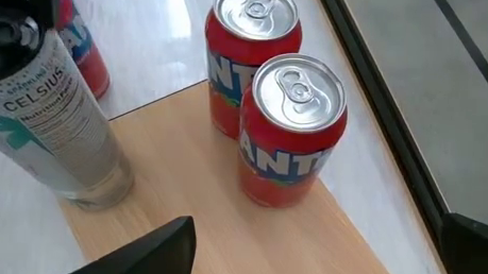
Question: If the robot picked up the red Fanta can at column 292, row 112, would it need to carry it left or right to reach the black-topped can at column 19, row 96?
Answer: left

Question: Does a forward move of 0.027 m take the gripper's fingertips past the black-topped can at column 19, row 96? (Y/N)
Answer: N

